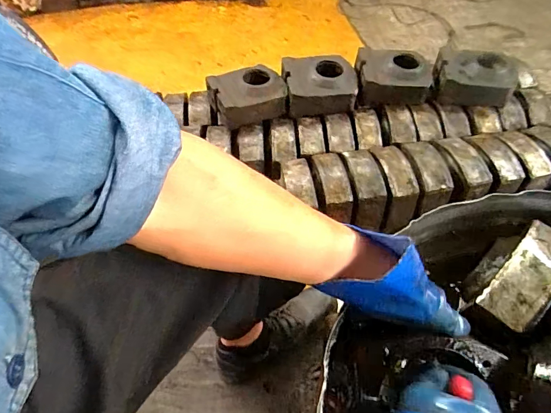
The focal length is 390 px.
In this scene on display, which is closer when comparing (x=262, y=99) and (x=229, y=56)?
(x=262, y=99)

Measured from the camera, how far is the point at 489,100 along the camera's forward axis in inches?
40.48

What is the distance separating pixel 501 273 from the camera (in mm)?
454

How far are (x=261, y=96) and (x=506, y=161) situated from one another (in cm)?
60.9

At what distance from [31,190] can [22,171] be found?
0.50 inches

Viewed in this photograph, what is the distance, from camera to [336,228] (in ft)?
1.220

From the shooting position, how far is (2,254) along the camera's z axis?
22.1 centimetres

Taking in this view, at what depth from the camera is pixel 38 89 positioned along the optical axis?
0.704ft

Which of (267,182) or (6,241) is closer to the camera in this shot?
(6,241)

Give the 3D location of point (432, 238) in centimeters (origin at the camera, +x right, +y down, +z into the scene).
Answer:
(23.0, 4.7, 57.3)

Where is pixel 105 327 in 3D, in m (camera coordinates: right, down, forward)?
(-0.148, 0.106, 0.342)

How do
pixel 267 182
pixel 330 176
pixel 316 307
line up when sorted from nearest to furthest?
1. pixel 267 182
2. pixel 316 307
3. pixel 330 176

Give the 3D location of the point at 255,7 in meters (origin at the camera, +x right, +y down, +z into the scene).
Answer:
(-0.100, -0.999, 1.968)

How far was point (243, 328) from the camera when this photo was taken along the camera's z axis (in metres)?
0.656

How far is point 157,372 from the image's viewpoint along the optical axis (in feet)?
1.338

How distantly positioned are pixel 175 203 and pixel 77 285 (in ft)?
0.417

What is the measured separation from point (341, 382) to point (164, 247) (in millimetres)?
272

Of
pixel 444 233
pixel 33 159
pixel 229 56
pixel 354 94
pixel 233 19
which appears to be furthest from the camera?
pixel 233 19

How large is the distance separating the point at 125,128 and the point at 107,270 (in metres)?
0.155

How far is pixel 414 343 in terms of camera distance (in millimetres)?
437

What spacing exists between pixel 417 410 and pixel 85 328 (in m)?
0.285

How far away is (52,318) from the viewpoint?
32.8 centimetres
